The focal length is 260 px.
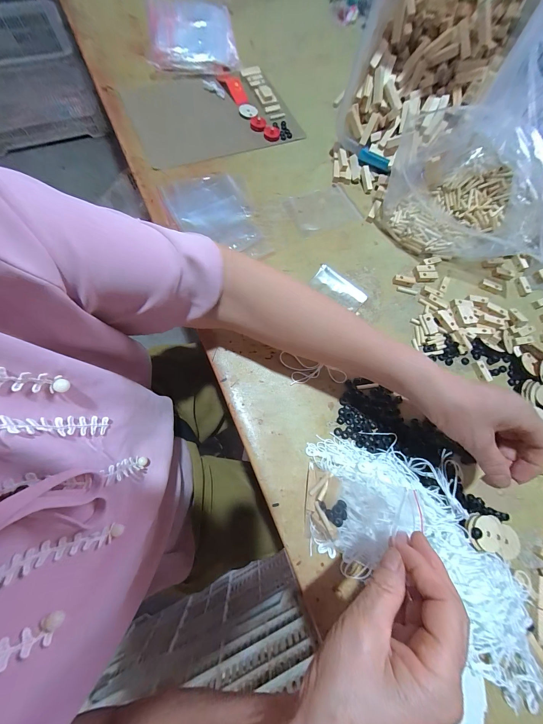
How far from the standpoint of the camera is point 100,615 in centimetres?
21.3

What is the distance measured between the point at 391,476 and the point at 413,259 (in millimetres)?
334

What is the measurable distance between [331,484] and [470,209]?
507 millimetres

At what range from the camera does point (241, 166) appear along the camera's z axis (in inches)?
17.74

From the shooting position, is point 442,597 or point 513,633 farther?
point 513,633

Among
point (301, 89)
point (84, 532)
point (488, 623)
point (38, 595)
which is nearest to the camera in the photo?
point (38, 595)

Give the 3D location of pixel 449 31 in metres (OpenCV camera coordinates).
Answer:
(0.261, -0.486, 0.384)

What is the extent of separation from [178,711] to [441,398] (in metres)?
0.34

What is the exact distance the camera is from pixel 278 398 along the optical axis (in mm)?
328

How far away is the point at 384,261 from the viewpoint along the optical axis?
413mm

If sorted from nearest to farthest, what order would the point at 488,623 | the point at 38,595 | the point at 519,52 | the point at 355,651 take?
1. the point at 355,651
2. the point at 38,595
3. the point at 488,623
4. the point at 519,52

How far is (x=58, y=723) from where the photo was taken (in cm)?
17.6

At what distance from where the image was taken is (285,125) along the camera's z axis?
506 millimetres

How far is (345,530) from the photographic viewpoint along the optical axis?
27.6cm

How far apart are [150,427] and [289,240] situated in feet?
1.09

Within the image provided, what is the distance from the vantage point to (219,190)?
1.382ft

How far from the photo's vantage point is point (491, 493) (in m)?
0.32

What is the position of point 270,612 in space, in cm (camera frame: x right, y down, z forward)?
(-0.1, 55.3, 57.7)

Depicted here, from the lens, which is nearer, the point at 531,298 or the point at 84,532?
the point at 84,532

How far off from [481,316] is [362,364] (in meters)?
0.26

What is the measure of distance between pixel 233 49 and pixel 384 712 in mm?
941

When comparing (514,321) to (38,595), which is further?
(514,321)

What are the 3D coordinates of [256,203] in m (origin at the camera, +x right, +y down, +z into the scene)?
(-0.024, -0.261, 0.430)
